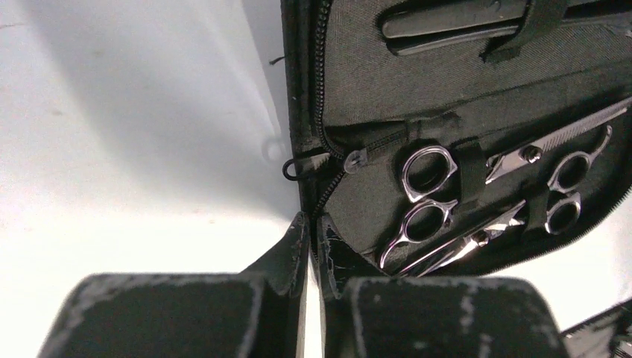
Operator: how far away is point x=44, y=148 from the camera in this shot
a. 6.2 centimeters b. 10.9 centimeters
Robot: b
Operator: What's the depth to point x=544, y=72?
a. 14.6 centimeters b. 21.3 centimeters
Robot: a
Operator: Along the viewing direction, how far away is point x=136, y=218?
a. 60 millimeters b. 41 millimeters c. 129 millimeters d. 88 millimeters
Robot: c
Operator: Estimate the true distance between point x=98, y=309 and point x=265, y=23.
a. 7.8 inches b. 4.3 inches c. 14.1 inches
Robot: b
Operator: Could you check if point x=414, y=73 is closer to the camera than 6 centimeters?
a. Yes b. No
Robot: b
